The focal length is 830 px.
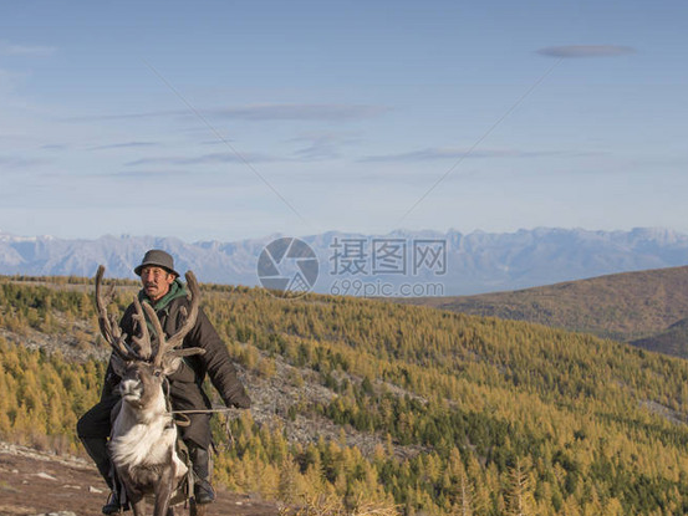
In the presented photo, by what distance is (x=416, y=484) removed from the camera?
76035 mm

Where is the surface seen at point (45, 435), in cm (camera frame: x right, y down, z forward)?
(-2057, 1228, 5732)

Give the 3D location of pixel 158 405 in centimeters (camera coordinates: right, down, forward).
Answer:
(-211, 169, 948)

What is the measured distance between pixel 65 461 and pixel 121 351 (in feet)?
146

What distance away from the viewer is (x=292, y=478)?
2287 inches

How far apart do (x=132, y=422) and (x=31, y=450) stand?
47.3m

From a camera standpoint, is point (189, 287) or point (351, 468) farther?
point (351, 468)

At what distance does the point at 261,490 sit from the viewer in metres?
62.1

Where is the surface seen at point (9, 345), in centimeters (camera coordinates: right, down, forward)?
(-3036, 793, 7564)

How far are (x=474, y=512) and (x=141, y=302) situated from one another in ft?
235

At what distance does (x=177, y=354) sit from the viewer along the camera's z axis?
31.9 feet

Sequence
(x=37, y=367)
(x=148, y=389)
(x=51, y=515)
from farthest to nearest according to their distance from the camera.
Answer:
(x=37, y=367) > (x=51, y=515) > (x=148, y=389)

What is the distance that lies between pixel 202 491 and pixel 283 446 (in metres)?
63.7

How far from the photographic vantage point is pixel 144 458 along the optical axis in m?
9.59

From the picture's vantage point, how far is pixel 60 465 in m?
47.0

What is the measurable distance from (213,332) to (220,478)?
5584 cm

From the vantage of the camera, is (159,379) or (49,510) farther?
(49,510)

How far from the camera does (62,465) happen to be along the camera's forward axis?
4734cm

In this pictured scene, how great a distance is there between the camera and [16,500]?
95.7ft

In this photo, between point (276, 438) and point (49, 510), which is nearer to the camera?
point (49, 510)

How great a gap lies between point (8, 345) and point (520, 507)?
48.3m

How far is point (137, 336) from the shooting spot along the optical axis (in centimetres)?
960

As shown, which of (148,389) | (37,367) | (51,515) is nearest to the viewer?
(148,389)
